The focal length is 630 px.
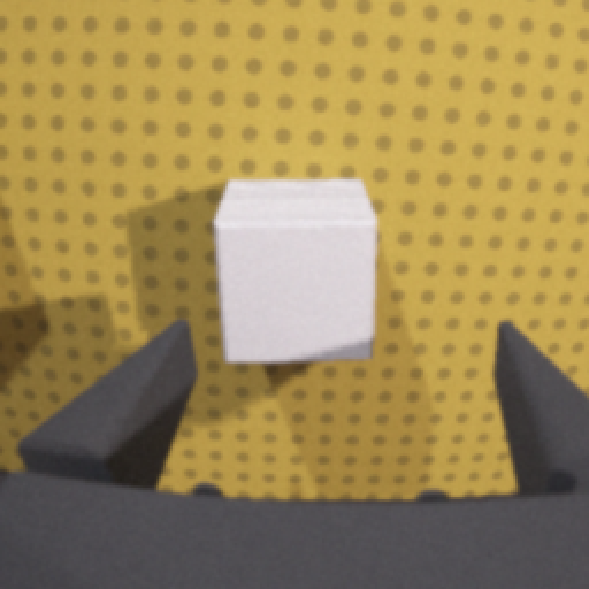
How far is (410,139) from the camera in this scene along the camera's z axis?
0.550 feet

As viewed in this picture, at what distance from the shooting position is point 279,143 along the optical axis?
16.8 cm

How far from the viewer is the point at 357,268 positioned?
14.4 centimetres

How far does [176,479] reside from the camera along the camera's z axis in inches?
8.66

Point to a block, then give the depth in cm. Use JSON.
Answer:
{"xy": [295, 270], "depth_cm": 14.5}

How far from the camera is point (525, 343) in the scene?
0.419 feet

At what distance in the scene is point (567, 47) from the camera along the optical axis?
155 mm
